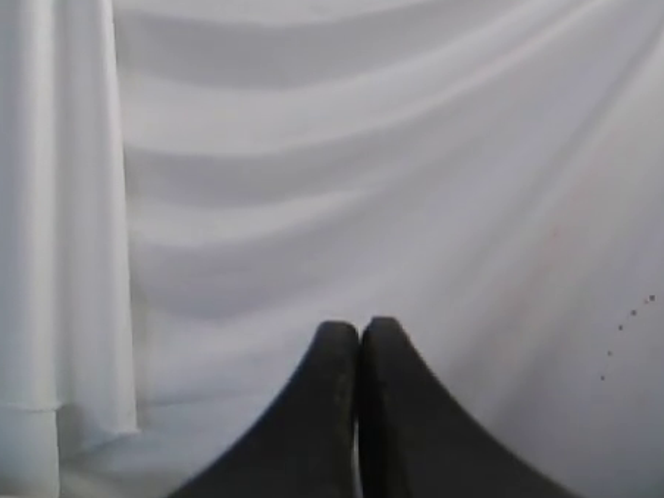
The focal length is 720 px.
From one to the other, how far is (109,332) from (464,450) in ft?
2.726

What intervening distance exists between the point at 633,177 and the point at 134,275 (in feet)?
1.996

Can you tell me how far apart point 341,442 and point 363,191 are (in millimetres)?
780

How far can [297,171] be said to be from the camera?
842 mm

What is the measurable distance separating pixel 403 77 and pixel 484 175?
15.3cm

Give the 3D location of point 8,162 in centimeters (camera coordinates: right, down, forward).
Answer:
(-34.1, -9.2, 77.4)

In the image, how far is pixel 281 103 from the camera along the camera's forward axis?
2.713ft

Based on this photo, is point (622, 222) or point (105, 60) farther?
point (622, 222)

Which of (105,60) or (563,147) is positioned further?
(563,147)

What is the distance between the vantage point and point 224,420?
0.918m

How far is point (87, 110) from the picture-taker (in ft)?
2.590

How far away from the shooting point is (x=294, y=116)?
2.720 ft

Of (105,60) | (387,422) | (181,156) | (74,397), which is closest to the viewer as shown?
(387,422)

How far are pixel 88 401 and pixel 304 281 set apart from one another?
0.961 feet

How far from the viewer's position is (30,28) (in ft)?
2.422

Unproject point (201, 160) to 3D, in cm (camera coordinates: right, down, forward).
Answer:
(-14.9, -10.1, 83.0)

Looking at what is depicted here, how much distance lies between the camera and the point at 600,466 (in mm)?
930

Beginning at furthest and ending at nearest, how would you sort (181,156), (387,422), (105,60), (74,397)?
(74,397)
(181,156)
(105,60)
(387,422)

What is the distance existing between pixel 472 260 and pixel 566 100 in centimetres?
22.1

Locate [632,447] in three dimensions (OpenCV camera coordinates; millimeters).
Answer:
(380, 250, 927)

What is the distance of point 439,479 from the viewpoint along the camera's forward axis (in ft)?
0.233

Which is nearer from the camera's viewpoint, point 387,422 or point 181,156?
point 387,422

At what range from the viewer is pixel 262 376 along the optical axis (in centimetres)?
90.7
